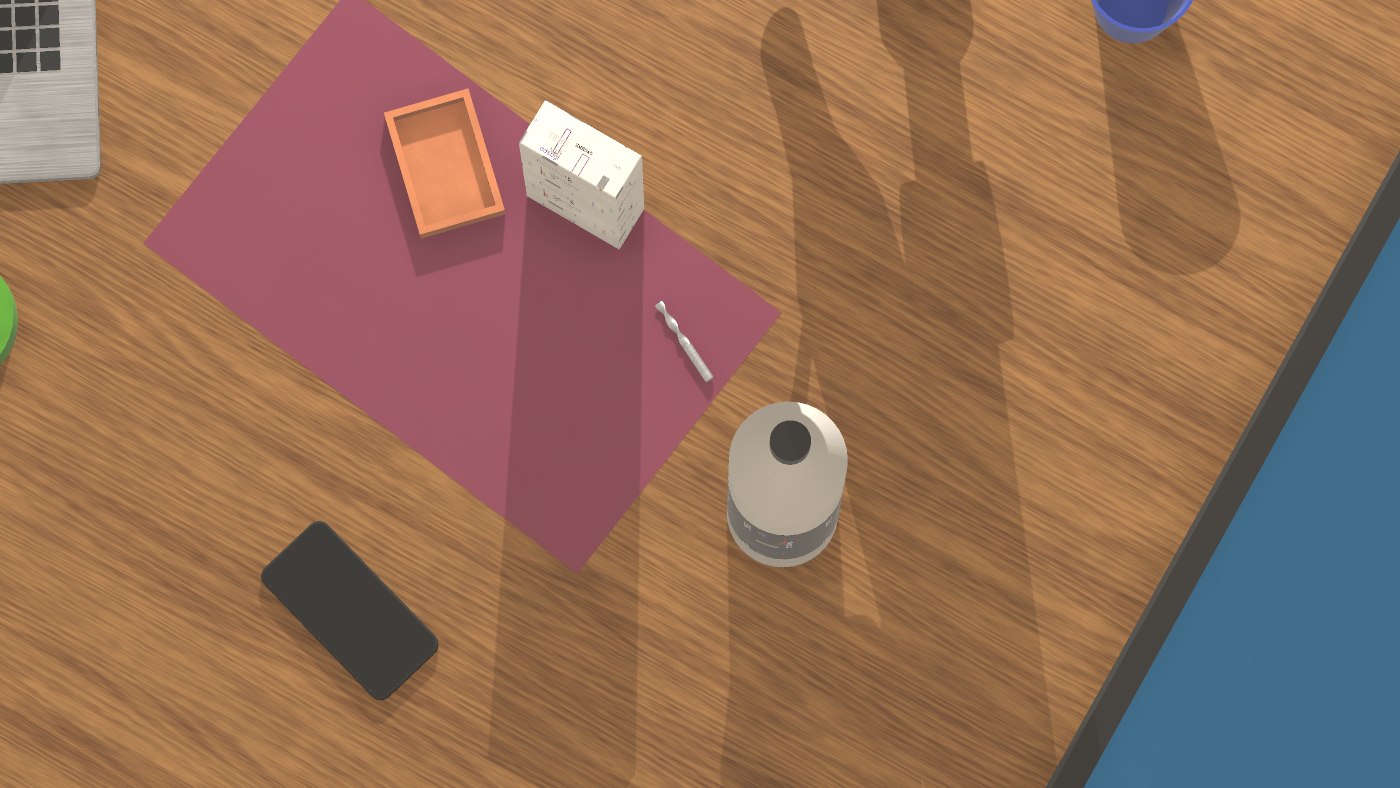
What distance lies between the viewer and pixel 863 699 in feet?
12.026

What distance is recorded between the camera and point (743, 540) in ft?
11.937

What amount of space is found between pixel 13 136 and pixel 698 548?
2.097ft

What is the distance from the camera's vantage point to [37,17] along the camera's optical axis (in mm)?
3758

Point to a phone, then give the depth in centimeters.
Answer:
(349, 610), 367.0 centimeters

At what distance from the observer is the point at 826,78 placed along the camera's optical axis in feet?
12.341

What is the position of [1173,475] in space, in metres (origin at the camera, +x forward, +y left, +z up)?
(3.700, -0.374, -0.064)

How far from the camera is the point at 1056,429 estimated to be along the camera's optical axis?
3707 millimetres

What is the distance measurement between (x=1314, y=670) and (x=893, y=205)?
92.1 cm

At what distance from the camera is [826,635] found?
3675 mm

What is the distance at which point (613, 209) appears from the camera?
360.3 centimetres

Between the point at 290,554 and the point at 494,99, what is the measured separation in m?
0.403

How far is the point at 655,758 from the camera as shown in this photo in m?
3.656

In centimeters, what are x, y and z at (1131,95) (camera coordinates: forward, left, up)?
(375.9, -34.6, 24.0)

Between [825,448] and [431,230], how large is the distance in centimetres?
45.2

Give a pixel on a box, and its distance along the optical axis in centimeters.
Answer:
[582, 174], 356.4 centimeters
